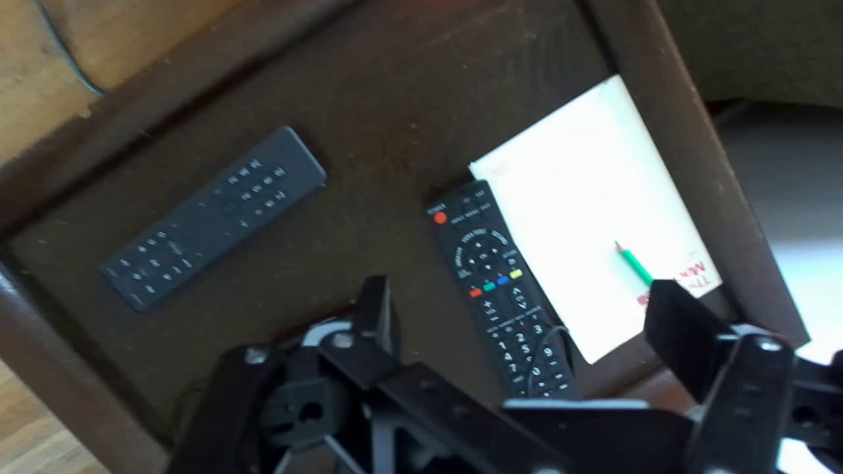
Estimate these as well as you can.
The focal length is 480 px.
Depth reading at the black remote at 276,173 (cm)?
33.2 centimeters.
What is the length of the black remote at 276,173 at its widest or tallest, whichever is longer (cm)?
17.4 centimeters.
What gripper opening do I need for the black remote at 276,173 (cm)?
4.5 centimeters.
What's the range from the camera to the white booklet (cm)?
36.6 centimeters.
